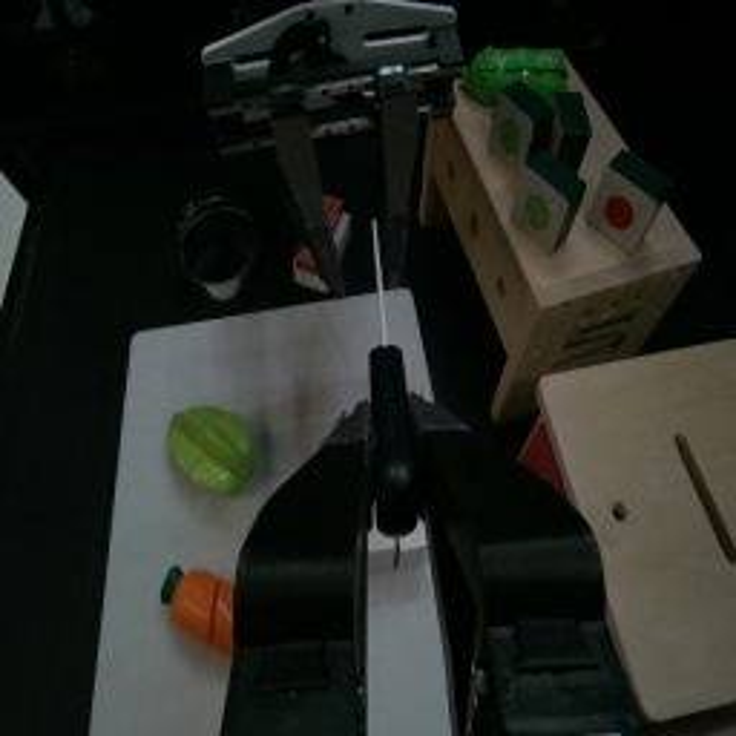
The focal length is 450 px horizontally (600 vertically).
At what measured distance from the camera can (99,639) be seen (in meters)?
0.305

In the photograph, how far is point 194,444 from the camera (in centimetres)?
34.4

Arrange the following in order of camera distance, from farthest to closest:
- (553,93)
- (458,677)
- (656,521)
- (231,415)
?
(231,415), (553,93), (656,521), (458,677)

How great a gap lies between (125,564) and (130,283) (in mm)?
210

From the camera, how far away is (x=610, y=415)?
10.27 inches

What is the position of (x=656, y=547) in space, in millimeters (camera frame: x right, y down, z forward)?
(149, 65, 231)

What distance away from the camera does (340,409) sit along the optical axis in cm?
37.8

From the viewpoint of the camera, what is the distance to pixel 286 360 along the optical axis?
1.300 ft

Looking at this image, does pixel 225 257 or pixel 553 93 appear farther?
pixel 225 257

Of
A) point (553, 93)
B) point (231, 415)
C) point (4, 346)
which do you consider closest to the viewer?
point (553, 93)

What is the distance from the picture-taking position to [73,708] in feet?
0.950

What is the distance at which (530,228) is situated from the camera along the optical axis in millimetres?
291

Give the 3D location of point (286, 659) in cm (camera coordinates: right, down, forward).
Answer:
(-1.3, 3.3, 7.1)

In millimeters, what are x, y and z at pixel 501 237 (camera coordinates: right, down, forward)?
(92, -73, 312)

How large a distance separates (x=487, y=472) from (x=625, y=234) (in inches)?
9.80

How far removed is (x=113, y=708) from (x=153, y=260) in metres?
0.298

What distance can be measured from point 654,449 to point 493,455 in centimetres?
20.5

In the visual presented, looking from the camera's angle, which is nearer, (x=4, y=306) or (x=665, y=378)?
(x=665, y=378)

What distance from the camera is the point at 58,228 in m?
0.470

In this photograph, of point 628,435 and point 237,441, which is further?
point 237,441

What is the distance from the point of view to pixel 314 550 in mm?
76

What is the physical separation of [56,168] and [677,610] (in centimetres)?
64.0

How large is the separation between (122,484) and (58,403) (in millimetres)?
91
